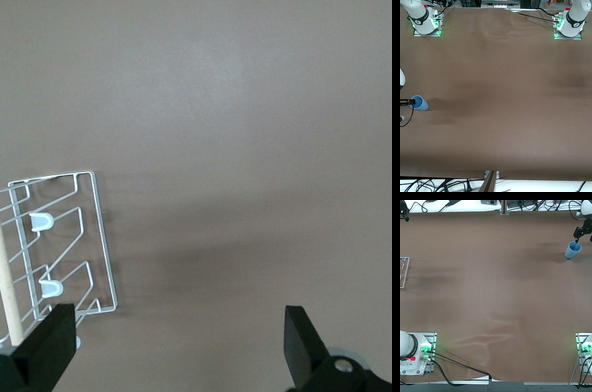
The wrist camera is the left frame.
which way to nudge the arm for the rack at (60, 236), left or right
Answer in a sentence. The side of the gripper that the rack at (60, 236) is on is the left.
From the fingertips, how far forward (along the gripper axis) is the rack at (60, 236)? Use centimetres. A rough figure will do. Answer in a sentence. The remaining forward travel before the fingers are even with the rack at (60, 236) is 39cm.
